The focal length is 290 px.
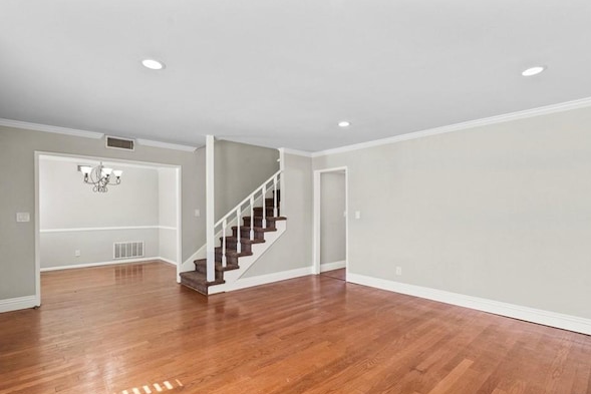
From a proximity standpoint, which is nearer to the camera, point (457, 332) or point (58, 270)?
point (457, 332)

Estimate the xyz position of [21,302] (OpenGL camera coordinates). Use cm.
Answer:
(-358, -138, -395)

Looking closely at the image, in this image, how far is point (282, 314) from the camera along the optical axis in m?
3.64

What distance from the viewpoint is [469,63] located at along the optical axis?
2.28m

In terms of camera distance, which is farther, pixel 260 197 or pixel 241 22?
pixel 260 197

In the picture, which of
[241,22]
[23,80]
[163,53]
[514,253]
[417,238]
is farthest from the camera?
[417,238]

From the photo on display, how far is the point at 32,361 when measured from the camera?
2.57m

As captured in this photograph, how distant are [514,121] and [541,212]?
3.60 ft

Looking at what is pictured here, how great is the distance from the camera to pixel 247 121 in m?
3.89

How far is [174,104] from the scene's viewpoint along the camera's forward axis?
10.8 feet

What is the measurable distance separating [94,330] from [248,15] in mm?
3469

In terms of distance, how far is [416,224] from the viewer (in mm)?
4301

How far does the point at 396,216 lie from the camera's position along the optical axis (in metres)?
4.56

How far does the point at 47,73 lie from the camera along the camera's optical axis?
2.54 metres

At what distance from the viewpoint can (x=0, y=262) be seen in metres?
3.85

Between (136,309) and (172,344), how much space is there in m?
1.34

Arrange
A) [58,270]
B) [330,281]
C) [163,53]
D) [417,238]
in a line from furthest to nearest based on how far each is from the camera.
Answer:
[58,270], [330,281], [417,238], [163,53]

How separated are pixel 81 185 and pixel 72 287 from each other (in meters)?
2.70

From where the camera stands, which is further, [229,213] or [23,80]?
[229,213]

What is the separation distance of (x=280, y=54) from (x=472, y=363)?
294cm

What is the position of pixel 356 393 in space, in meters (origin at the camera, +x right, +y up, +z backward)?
(0.44, -1.39, -2.04)

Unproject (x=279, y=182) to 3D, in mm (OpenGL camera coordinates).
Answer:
(-318, 282, -6037)

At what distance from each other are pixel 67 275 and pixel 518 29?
7.59 metres
